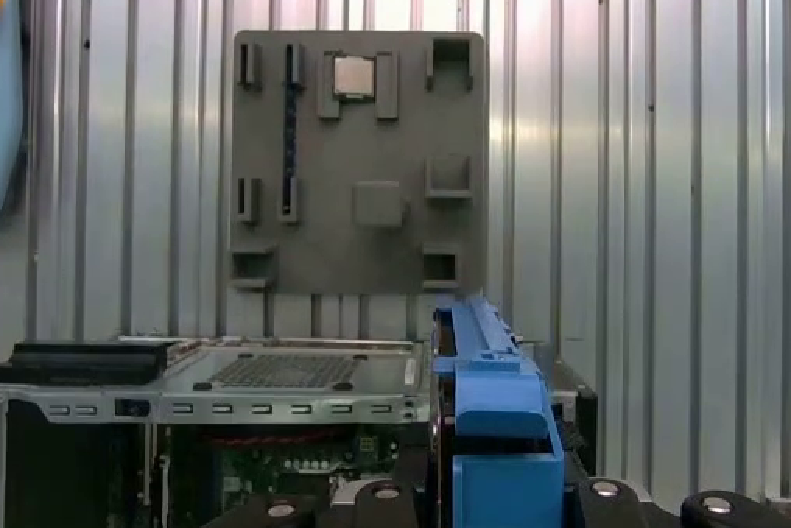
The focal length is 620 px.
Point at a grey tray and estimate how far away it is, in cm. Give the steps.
Pixel: (340, 260)
Endpoints: (357, 31), (357, 296)
Apparent size = 296 - 31 = 265 px
Physical size: about 21.9 cm
Distance = focal length * physical size / apparent size = 620 * 21.9 / 265 = 51.2 cm
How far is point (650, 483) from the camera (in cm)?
51.9
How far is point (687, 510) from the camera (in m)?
0.112
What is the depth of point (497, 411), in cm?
12.3
